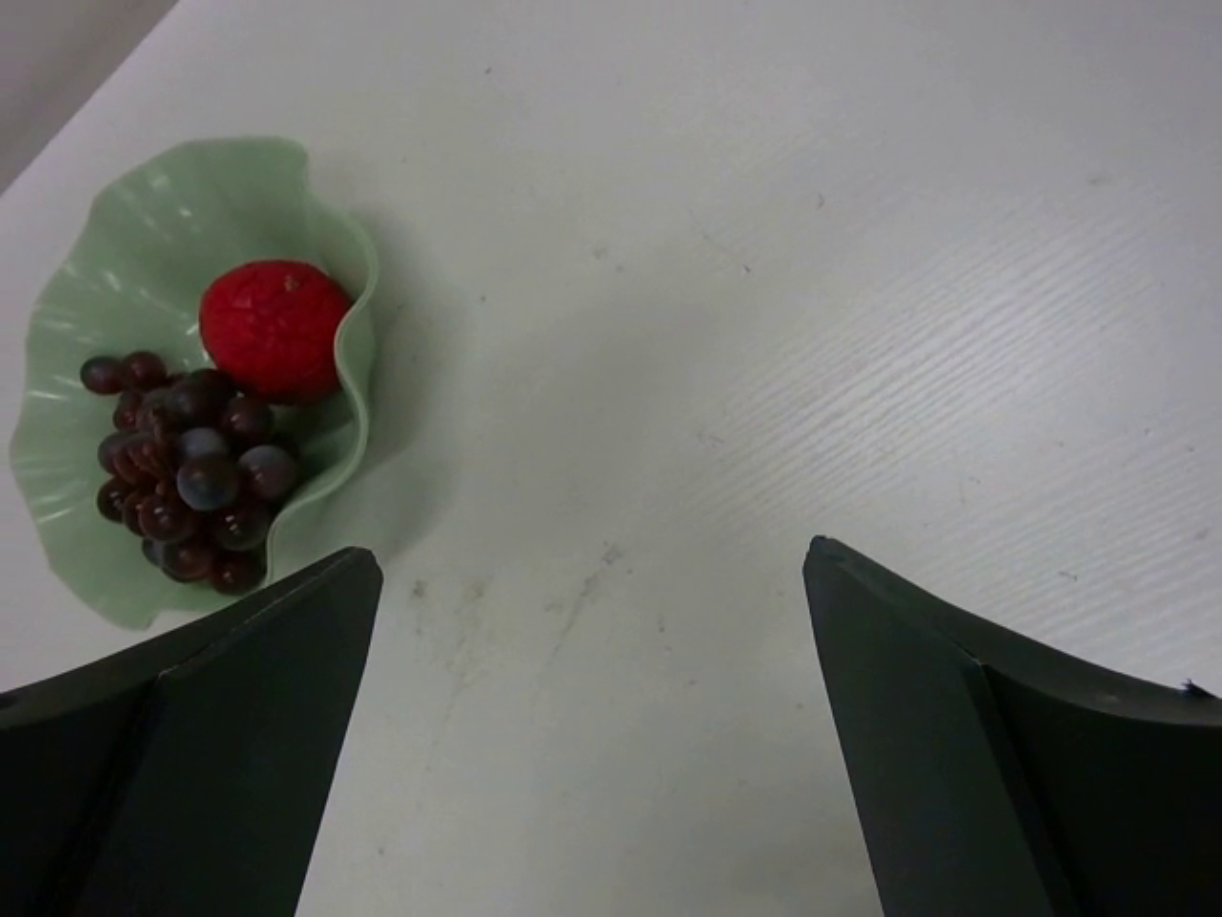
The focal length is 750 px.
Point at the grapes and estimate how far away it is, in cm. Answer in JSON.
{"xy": [191, 478], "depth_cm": 30.6}
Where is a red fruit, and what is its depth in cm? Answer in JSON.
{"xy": [273, 327], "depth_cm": 31.8}
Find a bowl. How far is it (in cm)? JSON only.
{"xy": [115, 239], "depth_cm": 37.8}
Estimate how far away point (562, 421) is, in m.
0.323
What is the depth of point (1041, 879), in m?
0.069
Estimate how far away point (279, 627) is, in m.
0.108
